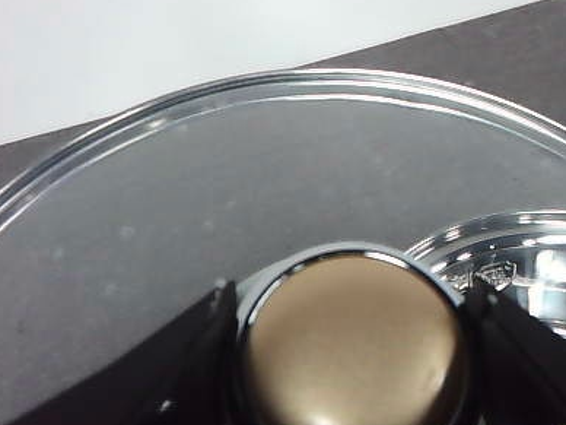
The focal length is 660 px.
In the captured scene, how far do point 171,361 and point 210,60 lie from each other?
716 mm

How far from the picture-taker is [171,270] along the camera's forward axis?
20.6 cm

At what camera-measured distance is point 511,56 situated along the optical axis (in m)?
0.769

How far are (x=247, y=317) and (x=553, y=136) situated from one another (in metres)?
0.119

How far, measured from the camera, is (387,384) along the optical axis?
10.4 cm

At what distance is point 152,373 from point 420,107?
0.421 feet

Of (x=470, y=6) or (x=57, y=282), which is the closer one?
(x=57, y=282)

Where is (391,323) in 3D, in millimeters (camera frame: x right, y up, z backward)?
(18, -18, -109)

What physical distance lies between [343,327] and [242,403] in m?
0.020

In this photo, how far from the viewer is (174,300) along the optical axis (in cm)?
20.6

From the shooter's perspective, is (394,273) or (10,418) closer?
(394,273)

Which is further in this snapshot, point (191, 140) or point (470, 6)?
point (470, 6)

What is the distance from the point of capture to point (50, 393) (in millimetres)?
192

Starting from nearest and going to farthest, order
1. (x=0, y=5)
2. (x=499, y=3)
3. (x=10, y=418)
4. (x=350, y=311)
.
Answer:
1. (x=350, y=311)
2. (x=10, y=418)
3. (x=0, y=5)
4. (x=499, y=3)

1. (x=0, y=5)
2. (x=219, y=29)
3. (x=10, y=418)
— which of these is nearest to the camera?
(x=10, y=418)

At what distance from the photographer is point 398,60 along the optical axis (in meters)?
0.810

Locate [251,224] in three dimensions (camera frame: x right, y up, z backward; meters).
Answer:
(-0.010, -0.004, -0.209)

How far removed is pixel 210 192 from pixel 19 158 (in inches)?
25.80

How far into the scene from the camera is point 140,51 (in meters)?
0.759

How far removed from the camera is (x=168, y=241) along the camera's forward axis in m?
0.205

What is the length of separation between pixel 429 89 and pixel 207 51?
2.015ft

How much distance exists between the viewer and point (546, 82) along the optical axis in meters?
0.717

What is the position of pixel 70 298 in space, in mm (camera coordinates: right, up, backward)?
(-59, -24, -197)
